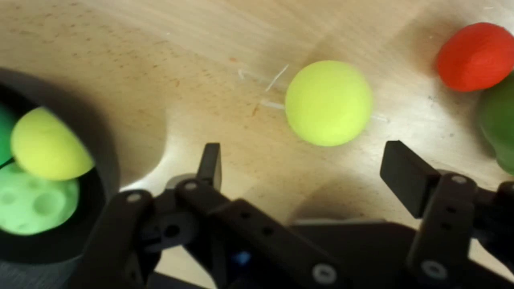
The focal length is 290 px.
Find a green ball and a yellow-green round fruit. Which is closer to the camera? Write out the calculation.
Green ball: at (8, 117), depth: about 23.1 cm
Yellow-green round fruit: at (329, 99), depth: about 18.1 cm
Depths: 18.1 < 23.1
Closer: yellow-green round fruit
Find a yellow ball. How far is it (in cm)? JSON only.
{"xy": [50, 155], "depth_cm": 20.7}
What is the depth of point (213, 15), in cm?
21.4
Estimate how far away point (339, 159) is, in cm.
26.2
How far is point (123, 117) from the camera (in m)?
0.253
